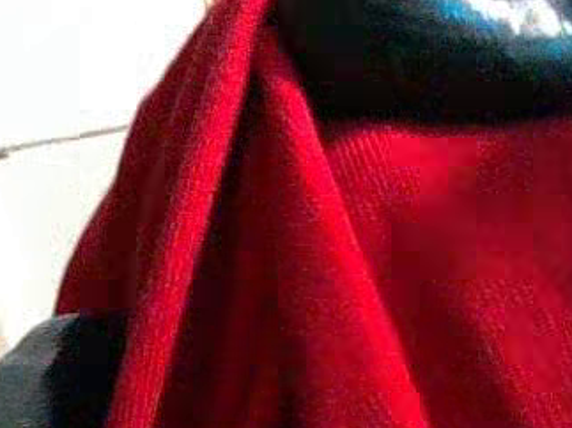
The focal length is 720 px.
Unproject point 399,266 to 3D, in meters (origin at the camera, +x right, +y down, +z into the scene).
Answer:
(0.010, 0.005, 0.061)

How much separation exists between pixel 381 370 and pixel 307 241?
0.01 m

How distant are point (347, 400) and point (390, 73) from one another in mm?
27

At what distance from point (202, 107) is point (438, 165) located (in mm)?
22

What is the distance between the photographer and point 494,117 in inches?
2.52

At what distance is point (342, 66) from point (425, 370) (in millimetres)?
27

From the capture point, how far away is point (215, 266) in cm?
6.9

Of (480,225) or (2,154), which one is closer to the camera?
(480,225)

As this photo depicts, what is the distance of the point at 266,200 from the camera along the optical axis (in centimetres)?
6.4

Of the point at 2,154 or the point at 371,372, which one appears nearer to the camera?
the point at 371,372

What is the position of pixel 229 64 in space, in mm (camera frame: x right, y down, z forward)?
(-5, -13, 66)

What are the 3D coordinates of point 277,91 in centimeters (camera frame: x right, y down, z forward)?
(-0.1, -1.1, 6.5)

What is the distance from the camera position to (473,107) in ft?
0.21

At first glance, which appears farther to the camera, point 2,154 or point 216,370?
point 2,154

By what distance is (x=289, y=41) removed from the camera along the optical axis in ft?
0.22

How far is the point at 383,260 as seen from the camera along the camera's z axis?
2.44 inches

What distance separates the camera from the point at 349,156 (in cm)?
6.5

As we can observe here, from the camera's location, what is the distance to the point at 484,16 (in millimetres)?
60

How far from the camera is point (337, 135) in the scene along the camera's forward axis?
6.6cm

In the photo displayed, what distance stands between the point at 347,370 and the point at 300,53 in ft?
0.09
